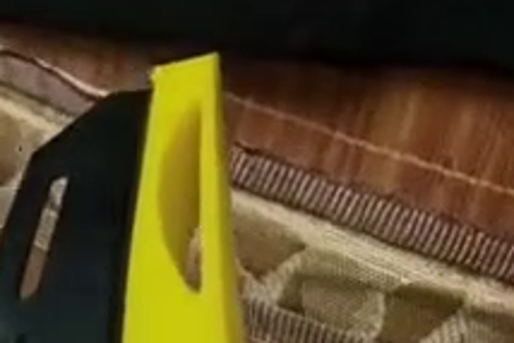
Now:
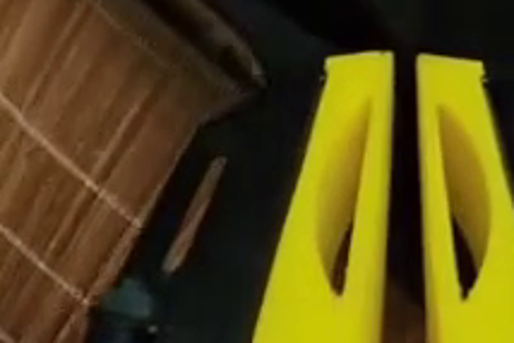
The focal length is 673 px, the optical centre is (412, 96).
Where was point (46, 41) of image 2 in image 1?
out of view
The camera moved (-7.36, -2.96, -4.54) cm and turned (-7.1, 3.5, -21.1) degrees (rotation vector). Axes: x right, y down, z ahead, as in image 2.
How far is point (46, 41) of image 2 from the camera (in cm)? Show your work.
In image 1: out of view, so can't triangulate
Depth by eye ≈ 26.8 cm
